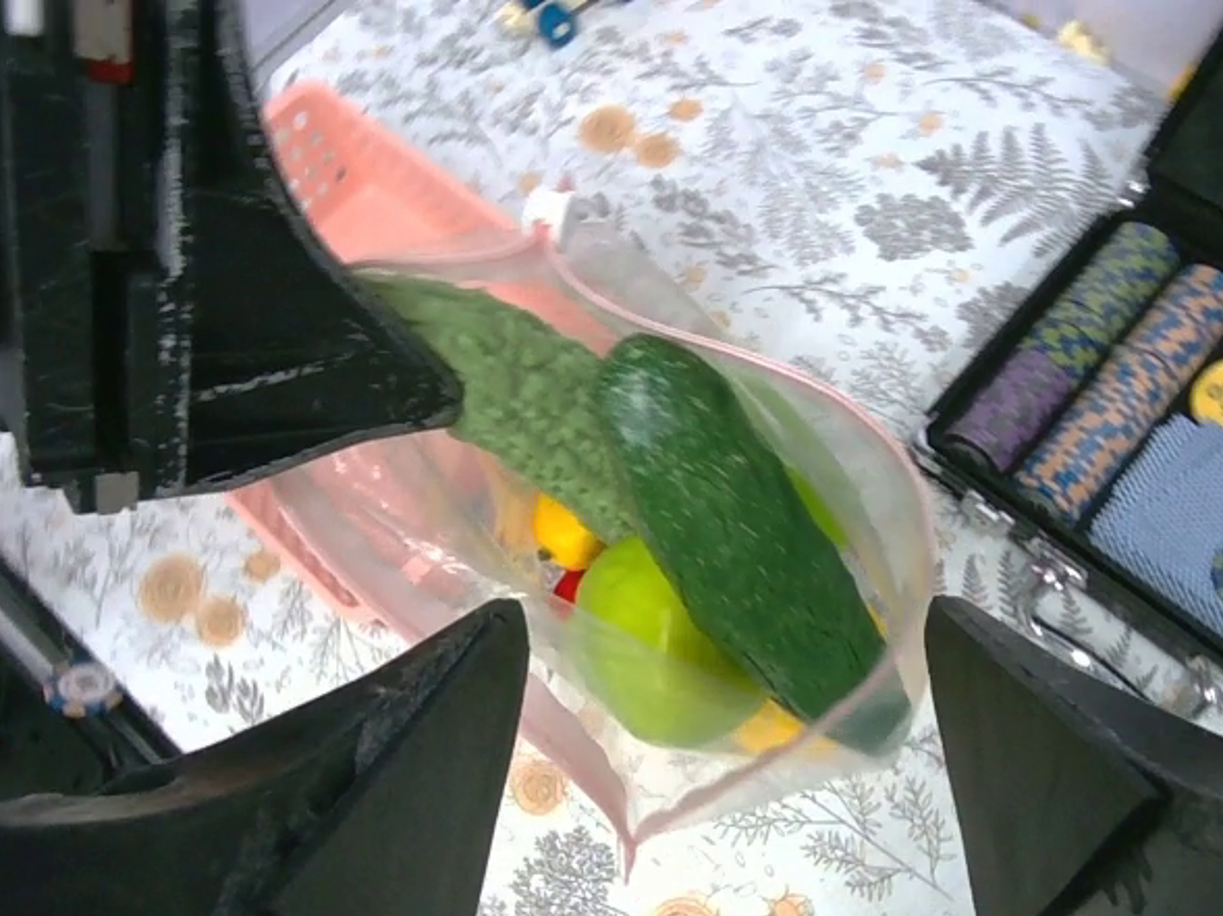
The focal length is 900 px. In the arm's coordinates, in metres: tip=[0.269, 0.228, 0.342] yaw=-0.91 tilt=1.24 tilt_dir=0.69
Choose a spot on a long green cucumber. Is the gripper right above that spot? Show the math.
Long green cucumber: at (734, 520)
Where the gripper would land: (768, 726)
Offset right in the image ≈ -0.004 m
Offset up in the image ≈ 0.041 m
Image right, in the arm's axes = (cos(yaw), sin(yaw)) = (cos(-0.91), sin(-0.91)) = (0.614, -0.790)
Image up, in the arm's axes = (-sin(yaw), cos(yaw)) = (0.790, 0.614)
Move = offset right × image right + offset up × image up = -0.004 × (0.614, -0.790) + 0.041 × (0.790, 0.614) = (0.030, 0.028) m
Goal = tip + move = (0.269, 0.228) + (0.030, 0.028) = (0.299, 0.256) m
Length of the move = √(0.030² + 0.028²) = 0.041 m
Lined up (within 0.02 m)? 0.041 ≥ 0.02, so no
